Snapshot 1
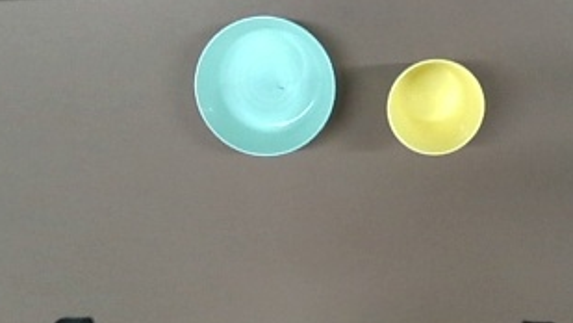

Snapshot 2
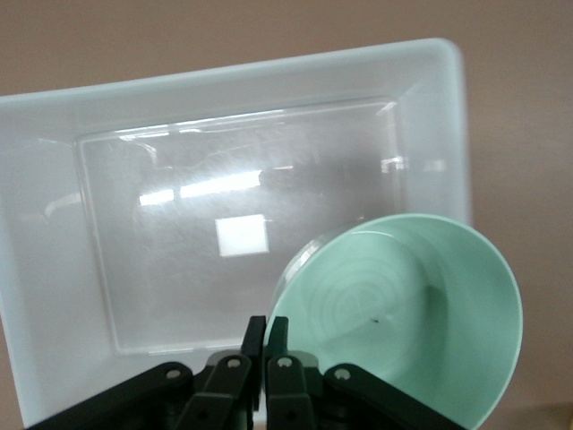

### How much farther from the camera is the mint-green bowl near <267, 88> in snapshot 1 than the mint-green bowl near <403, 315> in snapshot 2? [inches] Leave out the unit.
18.0

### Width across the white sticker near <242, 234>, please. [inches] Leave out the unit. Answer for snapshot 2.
1.8

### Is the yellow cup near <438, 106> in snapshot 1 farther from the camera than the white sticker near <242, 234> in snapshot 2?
yes

